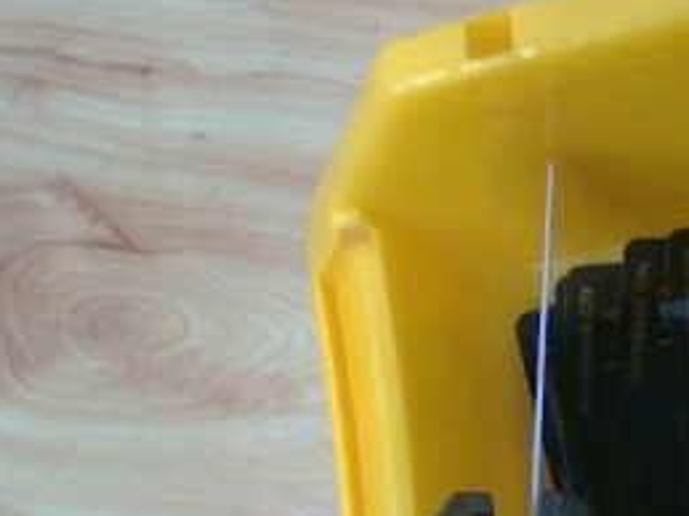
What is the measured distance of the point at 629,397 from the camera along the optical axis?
0.678 feet

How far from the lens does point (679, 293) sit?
0.684 ft

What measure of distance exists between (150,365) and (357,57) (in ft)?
0.281

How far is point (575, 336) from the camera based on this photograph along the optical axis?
214 mm

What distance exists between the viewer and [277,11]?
0.932 feet

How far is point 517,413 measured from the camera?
0.217 meters

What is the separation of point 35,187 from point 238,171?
0.058 metres

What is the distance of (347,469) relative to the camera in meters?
0.197

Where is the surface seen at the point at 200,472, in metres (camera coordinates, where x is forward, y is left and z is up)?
(0.259, 0.031, -0.048)

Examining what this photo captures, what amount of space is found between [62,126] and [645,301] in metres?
0.162

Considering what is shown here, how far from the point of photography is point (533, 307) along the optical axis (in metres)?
0.221

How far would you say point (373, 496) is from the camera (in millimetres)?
194

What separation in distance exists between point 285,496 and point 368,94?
0.106 m

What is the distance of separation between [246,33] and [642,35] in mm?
144

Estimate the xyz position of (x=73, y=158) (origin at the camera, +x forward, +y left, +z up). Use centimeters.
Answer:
(30.0, 6.5, 2.4)

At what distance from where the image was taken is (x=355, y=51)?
0.271 meters

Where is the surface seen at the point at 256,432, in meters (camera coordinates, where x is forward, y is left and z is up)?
(0.256, 0.019, -0.039)
